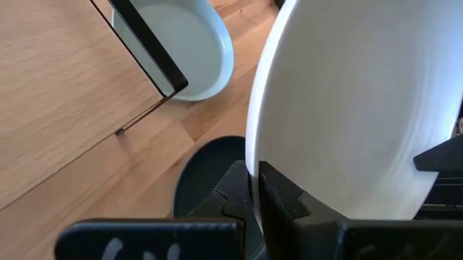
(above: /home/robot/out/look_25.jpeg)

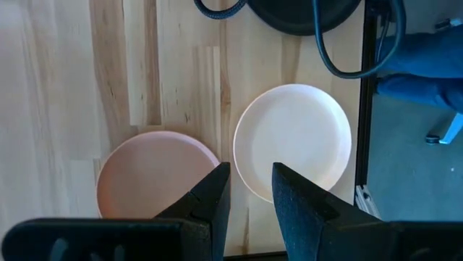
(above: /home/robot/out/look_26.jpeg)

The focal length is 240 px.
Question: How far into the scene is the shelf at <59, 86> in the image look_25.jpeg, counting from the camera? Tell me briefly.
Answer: Roughly 5.1 inches from the viewpoint.

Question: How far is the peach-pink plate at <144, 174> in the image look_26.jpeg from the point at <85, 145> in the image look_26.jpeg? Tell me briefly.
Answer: Around 3.7 inches.

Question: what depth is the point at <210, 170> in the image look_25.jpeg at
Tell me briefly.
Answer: I'd estimate 13.2 inches.

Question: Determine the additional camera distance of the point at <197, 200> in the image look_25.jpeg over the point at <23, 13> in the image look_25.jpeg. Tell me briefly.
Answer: 7.4 inches farther.

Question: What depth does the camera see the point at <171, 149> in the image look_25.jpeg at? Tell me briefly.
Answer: The depth is 12.5 inches.

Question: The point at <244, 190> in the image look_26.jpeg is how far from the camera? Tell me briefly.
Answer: The depth is 14.8 inches.

